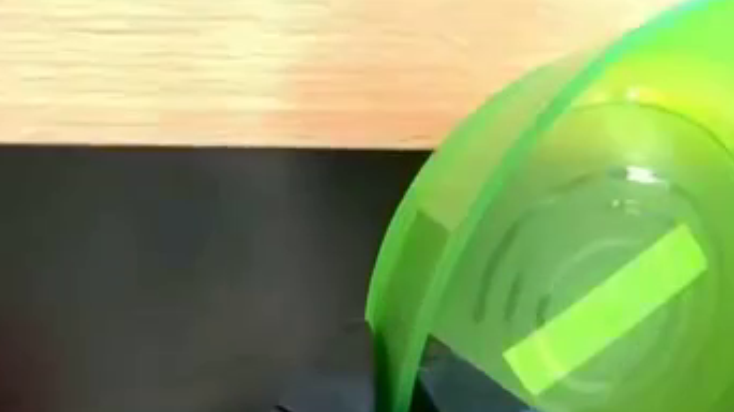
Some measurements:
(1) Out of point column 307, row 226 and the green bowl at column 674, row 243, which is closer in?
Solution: the green bowl at column 674, row 243
